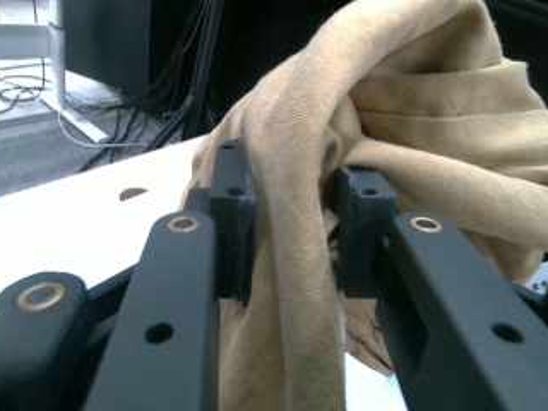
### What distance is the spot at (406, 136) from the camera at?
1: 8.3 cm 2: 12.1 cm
2

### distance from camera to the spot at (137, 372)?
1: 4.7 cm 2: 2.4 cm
1

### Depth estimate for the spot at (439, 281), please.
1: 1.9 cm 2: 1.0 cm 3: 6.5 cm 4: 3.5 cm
3

